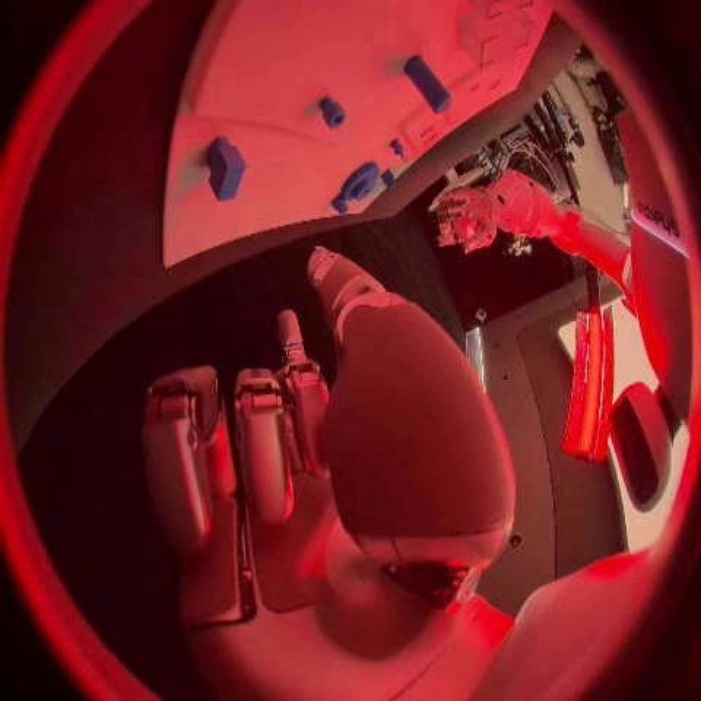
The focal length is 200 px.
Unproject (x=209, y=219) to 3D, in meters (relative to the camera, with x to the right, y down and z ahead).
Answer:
(-0.107, -0.084, 0.121)

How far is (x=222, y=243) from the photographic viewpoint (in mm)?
160

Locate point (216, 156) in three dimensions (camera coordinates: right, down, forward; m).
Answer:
(-0.067, -0.082, 0.071)

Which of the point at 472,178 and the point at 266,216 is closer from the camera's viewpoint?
the point at 266,216

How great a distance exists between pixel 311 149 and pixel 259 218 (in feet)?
0.254

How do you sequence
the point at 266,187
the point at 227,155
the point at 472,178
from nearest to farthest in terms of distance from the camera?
the point at 227,155, the point at 266,187, the point at 472,178

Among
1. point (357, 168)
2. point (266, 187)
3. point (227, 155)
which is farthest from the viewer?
point (357, 168)

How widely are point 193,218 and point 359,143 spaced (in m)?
0.171

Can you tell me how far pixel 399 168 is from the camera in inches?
11.53

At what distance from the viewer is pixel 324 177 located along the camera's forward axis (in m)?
0.188

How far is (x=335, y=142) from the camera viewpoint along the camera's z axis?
14.1 cm

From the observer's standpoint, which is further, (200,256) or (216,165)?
(200,256)

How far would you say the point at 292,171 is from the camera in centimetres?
14.5

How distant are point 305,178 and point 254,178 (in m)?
0.065

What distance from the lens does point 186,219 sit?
0.333ft

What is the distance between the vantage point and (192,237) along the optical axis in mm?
120

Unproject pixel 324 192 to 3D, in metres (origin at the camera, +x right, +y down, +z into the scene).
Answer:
(-0.025, -0.163, 0.220)

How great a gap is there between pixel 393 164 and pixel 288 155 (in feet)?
0.726

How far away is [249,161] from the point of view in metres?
0.103

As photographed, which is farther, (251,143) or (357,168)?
(357,168)

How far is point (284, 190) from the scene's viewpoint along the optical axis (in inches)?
6.38

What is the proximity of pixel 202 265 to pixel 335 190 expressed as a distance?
182 millimetres
